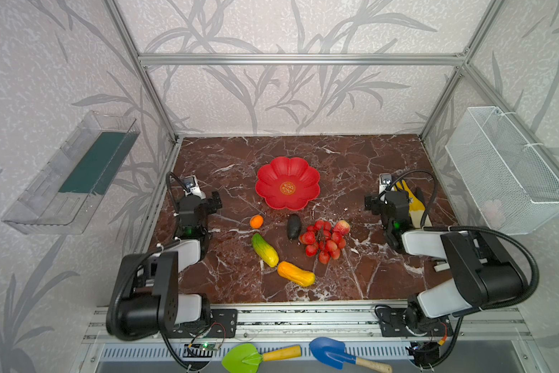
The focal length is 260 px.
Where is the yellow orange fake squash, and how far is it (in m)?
(305, 278), 0.800 m
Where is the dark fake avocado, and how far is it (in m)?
(294, 222), 0.926 m
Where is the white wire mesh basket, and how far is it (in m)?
(515, 185), 0.642 m
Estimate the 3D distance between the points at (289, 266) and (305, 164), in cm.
41.0
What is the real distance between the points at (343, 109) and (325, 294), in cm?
74.8
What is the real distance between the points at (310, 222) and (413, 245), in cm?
37.5
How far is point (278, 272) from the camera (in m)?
0.831
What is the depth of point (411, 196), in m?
1.006
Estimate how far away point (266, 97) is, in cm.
112.0
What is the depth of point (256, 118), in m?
1.213
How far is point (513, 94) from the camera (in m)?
0.800
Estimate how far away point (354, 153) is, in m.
1.181
